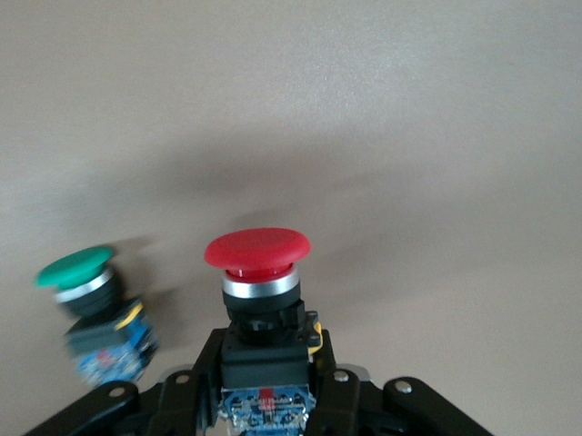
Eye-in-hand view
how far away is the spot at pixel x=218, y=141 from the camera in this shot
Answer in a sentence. The spot at pixel x=218, y=141 lies at roughly 20 cm from the camera.
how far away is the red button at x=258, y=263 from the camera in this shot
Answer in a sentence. The red button at x=258, y=263 lies at roughly 12 cm from the camera.
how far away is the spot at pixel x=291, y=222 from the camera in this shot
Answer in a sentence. The spot at pixel x=291, y=222 lies at roughly 21 cm from the camera.
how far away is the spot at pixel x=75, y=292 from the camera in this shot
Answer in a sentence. The spot at pixel x=75, y=292 lies at roughly 20 cm from the camera.
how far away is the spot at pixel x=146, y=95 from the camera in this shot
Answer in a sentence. The spot at pixel x=146, y=95 lies at roughly 20 cm from the camera.
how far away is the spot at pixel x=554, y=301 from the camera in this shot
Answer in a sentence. The spot at pixel x=554, y=301 lies at roughly 22 cm from the camera.
